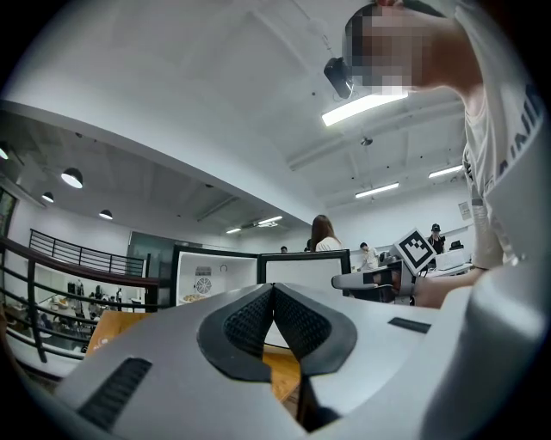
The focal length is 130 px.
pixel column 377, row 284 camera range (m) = 0.18
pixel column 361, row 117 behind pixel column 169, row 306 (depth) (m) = 1.50
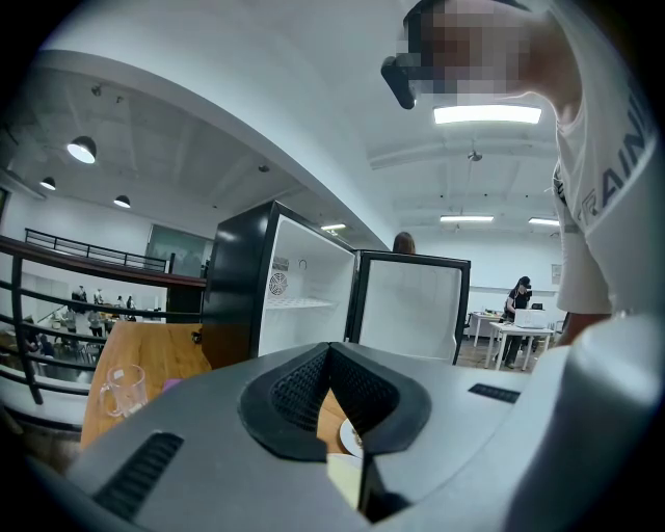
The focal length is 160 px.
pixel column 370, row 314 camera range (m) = 0.55
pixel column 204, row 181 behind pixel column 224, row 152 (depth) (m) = 0.76
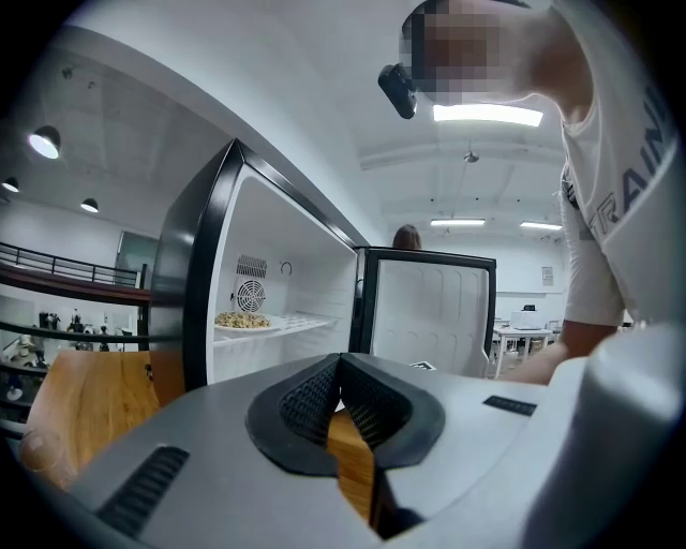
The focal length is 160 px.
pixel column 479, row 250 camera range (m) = 3.86
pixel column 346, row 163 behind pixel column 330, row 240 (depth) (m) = 1.84
